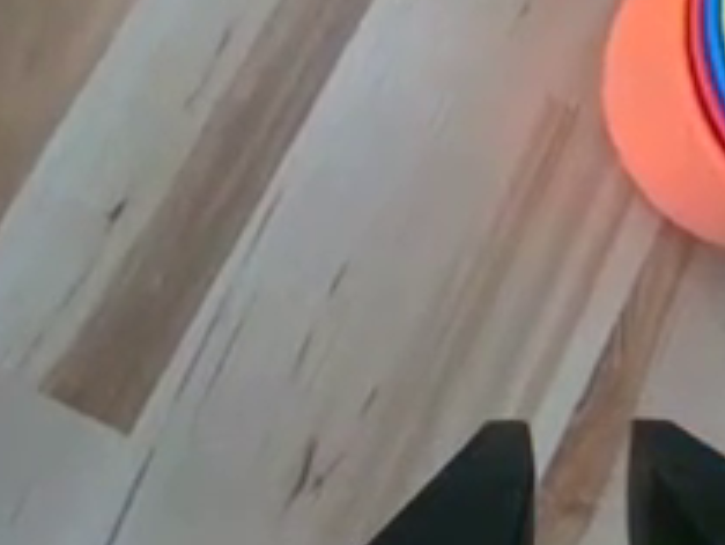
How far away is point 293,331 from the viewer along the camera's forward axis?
0.253m

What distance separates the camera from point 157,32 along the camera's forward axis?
0.828ft

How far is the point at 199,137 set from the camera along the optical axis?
25.3cm

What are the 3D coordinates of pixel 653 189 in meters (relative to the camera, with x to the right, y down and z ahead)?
(0.068, -0.019, 0.256)

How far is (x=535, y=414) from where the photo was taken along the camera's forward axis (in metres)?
0.262

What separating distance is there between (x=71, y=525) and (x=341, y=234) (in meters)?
0.084

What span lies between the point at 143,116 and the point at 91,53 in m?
0.017

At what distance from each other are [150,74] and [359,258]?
6.0 cm

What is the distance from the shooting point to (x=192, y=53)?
9.99 inches

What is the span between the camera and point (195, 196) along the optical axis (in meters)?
0.251

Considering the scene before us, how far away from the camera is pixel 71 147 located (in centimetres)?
24.7

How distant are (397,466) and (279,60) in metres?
0.095

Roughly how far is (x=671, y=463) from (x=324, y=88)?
0.589 feet

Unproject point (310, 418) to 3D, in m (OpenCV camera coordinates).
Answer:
(-0.011, 0.032, 0.252)

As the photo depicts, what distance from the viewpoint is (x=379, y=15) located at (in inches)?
10.34

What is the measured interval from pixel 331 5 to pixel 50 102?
6.5cm

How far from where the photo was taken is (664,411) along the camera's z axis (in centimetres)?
26.9

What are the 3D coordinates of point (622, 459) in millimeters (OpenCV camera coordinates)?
(63, 45, 265)
